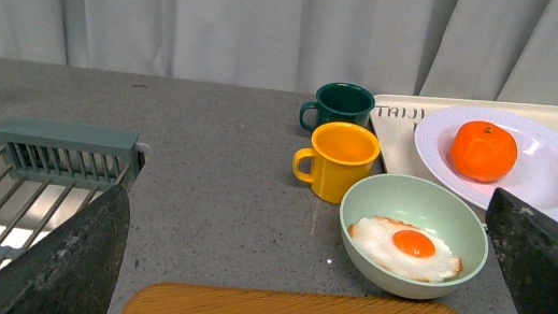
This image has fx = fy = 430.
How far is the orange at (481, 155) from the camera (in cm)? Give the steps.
Real span: about 7.3 cm
Edge pixels: (471, 177), (497, 125)
Span in the image = sqrt((497 - 471)^2 + (177 - 125)^2) = 58 px
Depth = focal length * real span / span in the image = 430 * 7.3 / 58 = 54.1 cm
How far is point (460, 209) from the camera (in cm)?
42.3
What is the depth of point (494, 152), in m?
0.506
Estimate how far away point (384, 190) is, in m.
0.451
